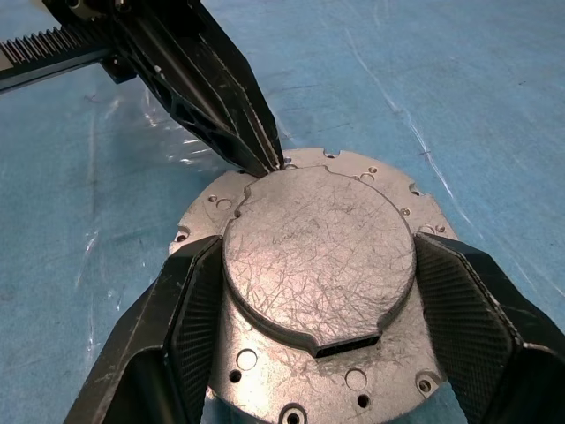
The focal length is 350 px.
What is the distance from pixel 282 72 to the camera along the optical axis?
0.235 m

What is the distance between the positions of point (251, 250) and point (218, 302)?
0.016 m

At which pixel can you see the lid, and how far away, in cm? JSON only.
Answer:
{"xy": [318, 256], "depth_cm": 9.3}

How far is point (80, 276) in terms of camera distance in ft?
0.494

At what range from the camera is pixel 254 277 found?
0.295 ft

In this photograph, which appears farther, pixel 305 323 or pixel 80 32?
pixel 80 32

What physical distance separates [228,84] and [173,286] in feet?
0.233

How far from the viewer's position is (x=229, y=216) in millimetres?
107

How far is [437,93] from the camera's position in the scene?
22.1 centimetres

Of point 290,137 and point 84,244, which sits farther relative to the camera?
point 290,137

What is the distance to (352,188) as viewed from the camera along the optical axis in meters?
0.107

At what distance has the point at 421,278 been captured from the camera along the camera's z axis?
9.4 centimetres

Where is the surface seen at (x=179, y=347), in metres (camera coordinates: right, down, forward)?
(-0.018, 0.025, 0.064)

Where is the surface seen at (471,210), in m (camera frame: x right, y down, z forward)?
(0.091, -0.002, 0.163)

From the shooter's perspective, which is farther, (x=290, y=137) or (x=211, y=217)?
(x=290, y=137)

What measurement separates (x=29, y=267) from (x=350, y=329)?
147 millimetres

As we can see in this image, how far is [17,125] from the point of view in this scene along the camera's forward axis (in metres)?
0.212

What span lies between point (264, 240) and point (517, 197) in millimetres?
139
